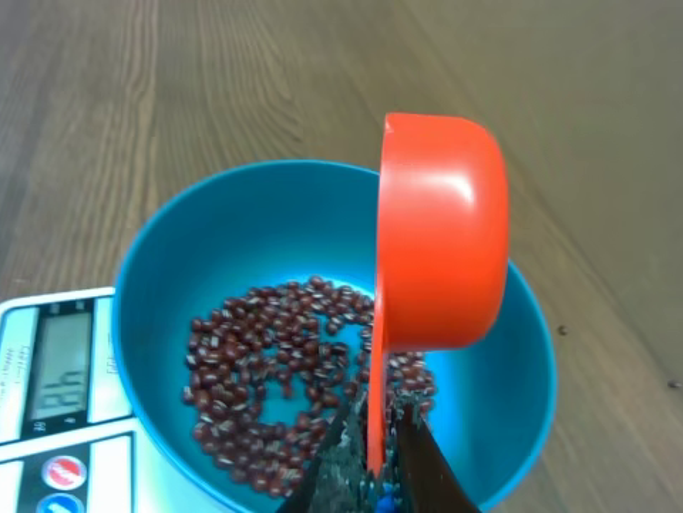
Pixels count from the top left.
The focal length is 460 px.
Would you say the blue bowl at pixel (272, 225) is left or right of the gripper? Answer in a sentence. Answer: To bring the tool in line with the blue bowl at pixel (272, 225), nudge it left.
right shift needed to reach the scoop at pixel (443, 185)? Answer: Yes.
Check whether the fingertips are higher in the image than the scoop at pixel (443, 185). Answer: No.
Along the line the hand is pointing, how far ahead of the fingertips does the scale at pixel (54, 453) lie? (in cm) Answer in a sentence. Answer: The approach-axis offset between the TCP and the scale at pixel (54, 453) is 6.0 centimeters.
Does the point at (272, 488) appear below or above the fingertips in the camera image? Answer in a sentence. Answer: The point at (272, 488) appears below the fingertips in the camera image.
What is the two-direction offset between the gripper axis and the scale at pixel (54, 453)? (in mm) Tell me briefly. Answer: Shift 134 millimeters left and 77 millimeters down.
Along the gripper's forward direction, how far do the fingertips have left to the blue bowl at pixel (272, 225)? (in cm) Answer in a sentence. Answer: Looking down the gripper's axis, the fingertips are behind the blue bowl at pixel (272, 225) by 14.6 centimeters.
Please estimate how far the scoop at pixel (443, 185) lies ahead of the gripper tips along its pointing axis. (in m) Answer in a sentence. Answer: The approach depth from the fingertips to the scoop at pixel (443, 185) is about 0.024 meters.
